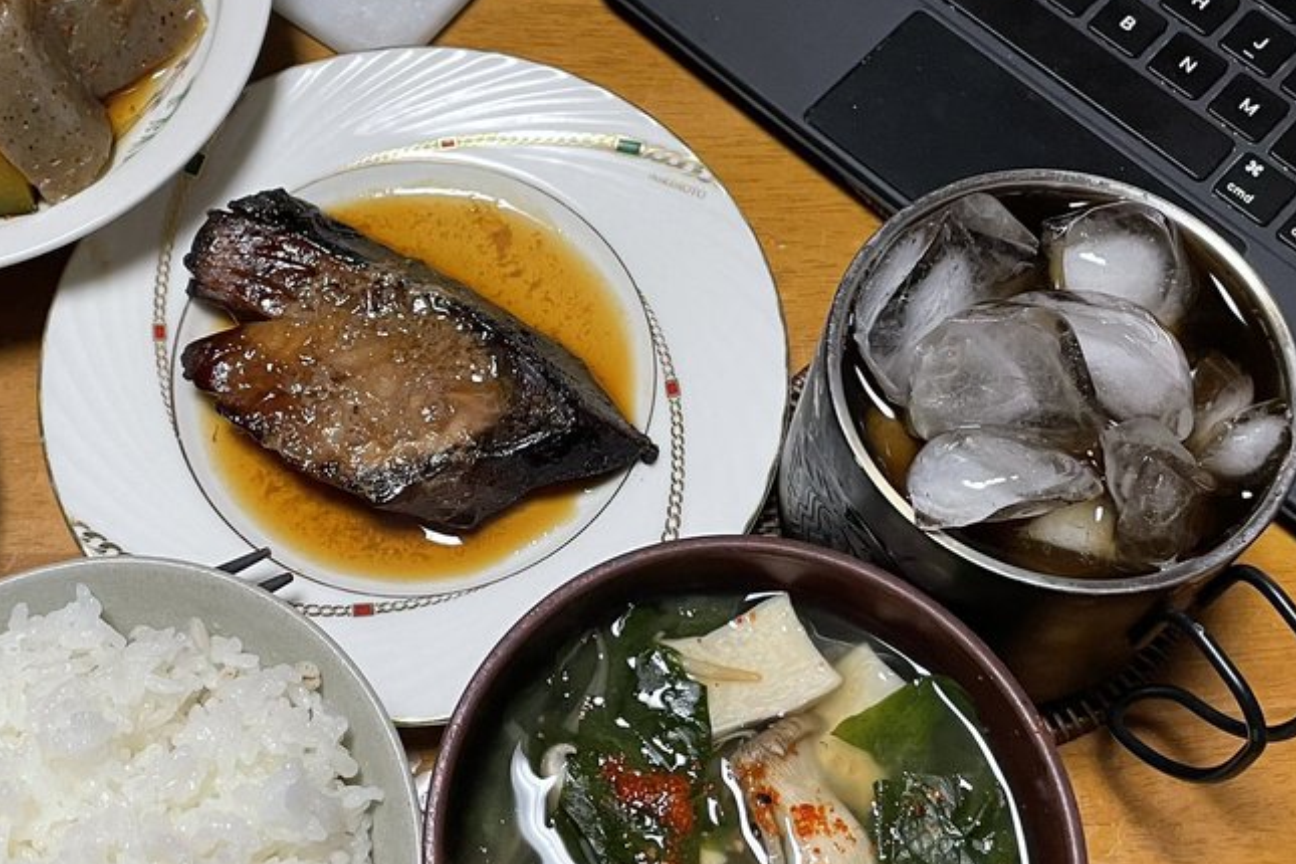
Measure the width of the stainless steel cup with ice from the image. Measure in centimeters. Just about 10 cm.
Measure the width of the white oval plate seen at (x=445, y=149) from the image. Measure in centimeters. Just about 19 cm.
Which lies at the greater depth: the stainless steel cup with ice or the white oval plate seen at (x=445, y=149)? The white oval plate lies farther out.
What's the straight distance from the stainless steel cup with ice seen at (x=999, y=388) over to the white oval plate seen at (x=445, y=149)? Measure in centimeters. It comes to 19 cm.
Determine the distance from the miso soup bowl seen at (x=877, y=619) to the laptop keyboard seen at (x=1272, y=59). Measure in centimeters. Roughly 21 cm in a straight line.
